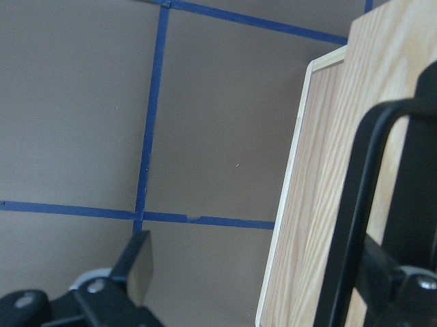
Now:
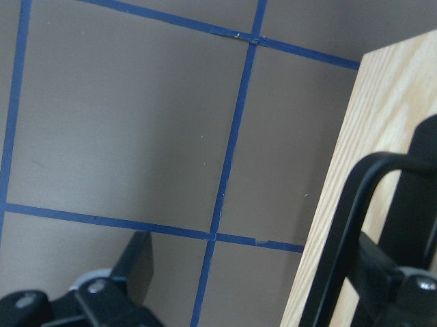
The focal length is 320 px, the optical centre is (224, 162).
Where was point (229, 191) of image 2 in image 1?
[153, 165]
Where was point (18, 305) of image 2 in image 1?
on the gripper
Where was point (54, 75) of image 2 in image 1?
out of view
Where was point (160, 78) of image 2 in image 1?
[66, 45]
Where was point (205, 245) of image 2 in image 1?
[132, 226]
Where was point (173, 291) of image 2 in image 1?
hidden
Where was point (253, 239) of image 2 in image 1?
[184, 215]
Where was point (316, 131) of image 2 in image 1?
[242, 97]
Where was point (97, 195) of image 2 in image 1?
[5, 178]
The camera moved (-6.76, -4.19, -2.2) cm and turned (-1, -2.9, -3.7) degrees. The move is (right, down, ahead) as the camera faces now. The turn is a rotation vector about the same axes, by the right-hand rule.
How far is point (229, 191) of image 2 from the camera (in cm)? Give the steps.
Same point in image 1: (153, 165)
Lens distortion: small
Corrected for the turn = (153, 165) rotated by (1, 2.9, 3.7) degrees = (170, 155)
Parallax in x = 170 - 229 = -59 px
Pixels from centre = 170 - 224 = -54 px
Depth = (focal length × move right - pixels from centre × move ahead) / parallax = (320 × (-6.76) - (-54) × (-2.2)) / (-59) = (-2163.2 - 118.8) / (-59) = -2282 / (-59) = 38.7 cm
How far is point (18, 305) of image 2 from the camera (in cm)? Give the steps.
Same point in image 1: it moves with the camera, so can't triangulate
Estimated depth ≈ 9.0 cm
